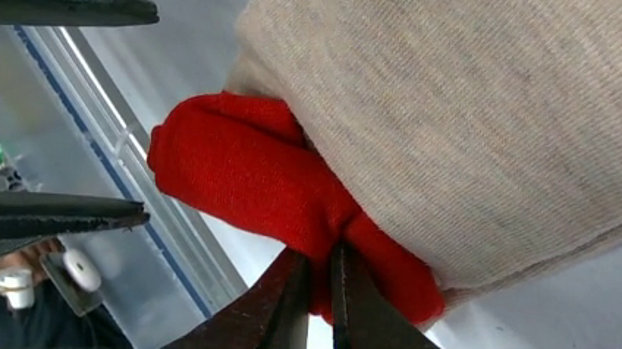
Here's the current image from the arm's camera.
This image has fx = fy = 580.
To line up with the red cuff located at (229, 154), the gripper must shift left.
To bring the tool in line with the beige fabric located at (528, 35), nudge it right.
